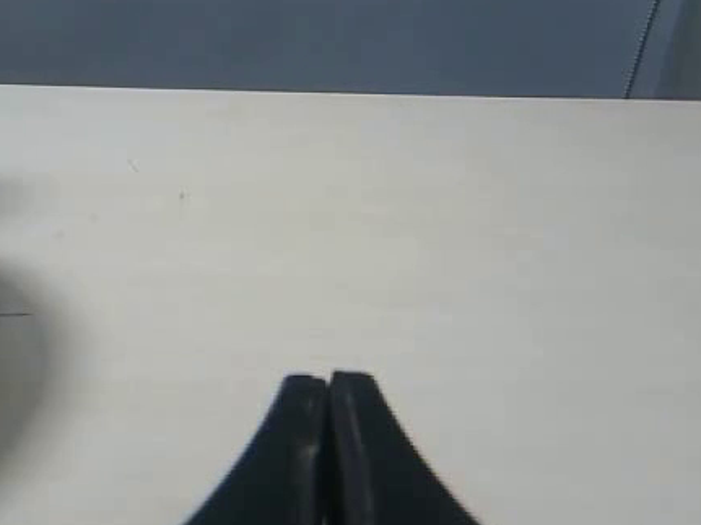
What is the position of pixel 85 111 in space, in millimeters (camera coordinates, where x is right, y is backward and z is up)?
(-209, -624, 119)

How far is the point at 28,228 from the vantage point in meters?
0.488

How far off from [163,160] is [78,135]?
7.6 cm

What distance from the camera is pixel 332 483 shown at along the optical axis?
97 mm

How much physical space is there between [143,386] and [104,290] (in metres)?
0.081

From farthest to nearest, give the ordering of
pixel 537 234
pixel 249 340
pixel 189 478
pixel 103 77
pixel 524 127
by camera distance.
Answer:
pixel 103 77, pixel 524 127, pixel 537 234, pixel 249 340, pixel 189 478

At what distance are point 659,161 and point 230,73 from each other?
19.23 inches

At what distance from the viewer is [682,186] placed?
0.574 m

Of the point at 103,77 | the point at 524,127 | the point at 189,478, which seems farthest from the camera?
the point at 103,77

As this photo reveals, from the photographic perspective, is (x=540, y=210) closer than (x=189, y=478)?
No

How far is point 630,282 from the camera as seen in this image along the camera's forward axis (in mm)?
476

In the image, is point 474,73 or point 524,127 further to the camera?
point 474,73

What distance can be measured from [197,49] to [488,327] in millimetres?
570

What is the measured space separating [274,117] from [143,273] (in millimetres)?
221

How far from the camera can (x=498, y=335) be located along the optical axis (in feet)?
1.412

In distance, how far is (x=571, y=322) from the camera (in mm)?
443

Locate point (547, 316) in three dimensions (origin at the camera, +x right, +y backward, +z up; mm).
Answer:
(108, -445, -29)

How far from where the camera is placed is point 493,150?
1.981ft

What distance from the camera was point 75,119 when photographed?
2.010 ft

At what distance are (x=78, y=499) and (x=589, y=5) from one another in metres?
0.779

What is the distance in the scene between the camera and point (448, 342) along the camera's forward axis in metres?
0.423

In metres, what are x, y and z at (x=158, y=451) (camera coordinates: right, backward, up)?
(-0.084, -0.355, -0.082)

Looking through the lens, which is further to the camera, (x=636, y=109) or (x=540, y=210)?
(x=636, y=109)
